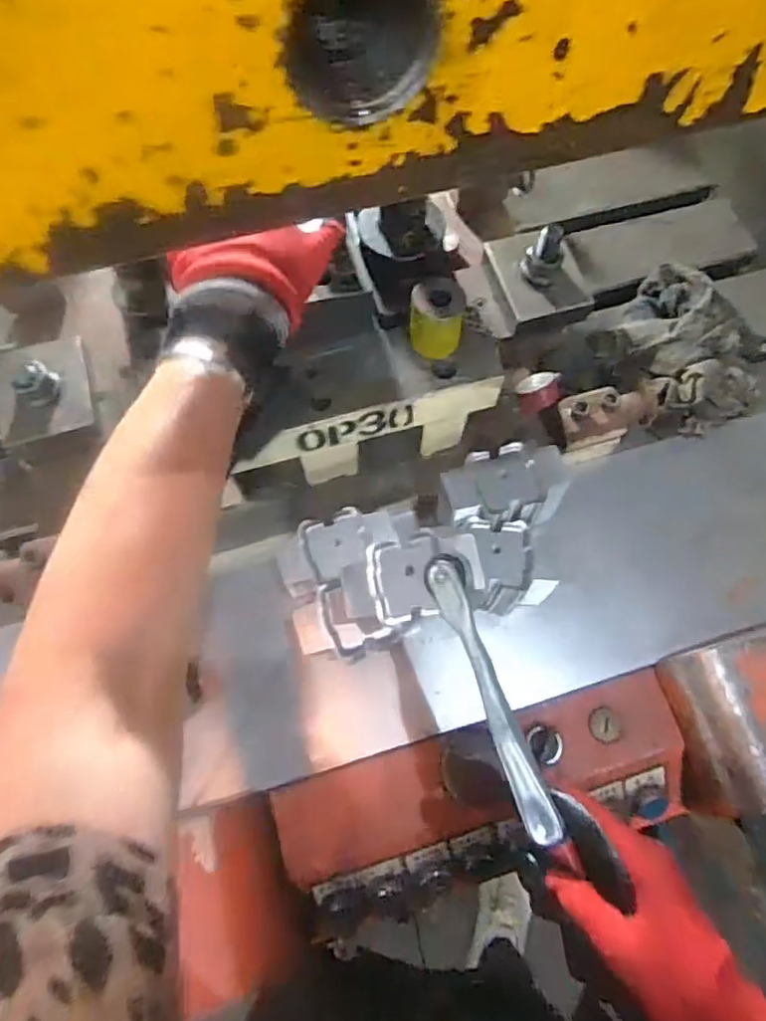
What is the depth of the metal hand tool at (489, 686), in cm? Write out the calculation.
Edge pixels: (434, 560), (552, 849)
Real span across the view ~ 18.4 cm
Apparent span = sqrt((552 - 434)**2 + (849 - 560)**2) = 312 px
Focal length ~ 620 px
Depth = focal length * real span / apparent span = 620 * 18.4 / 312 = 36.6 cm
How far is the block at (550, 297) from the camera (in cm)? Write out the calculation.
Edge pixels: (515, 235), (554, 329)
Real span across the view ~ 10.1 cm
Apparent span = sqrt((554 - 515)**2 + (329 - 235)**2) = 102 px
Depth = focal length * real span / apparent span = 620 * 10.1 / 102 = 61.4 cm
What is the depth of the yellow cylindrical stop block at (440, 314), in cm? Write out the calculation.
Edge pixels: (440, 277), (433, 362)
Real span across the view ~ 6.7 cm
Apparent span = sqrt((440 - 433)**2 + (362 - 277)**2) = 85 px
Depth = focal length * real span / apparent span = 620 * 6.7 / 85 = 48.9 cm
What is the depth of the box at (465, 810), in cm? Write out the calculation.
Edge pixels: (284, 867), (680, 729)
Real span across the view ~ 35.9 cm
Apparent span = sqrt((680 - 284)**2 + (867 - 729)**2) = 419 px
Depth = focal length * real span / apparent span = 620 * 35.9 / 419 = 53.1 cm
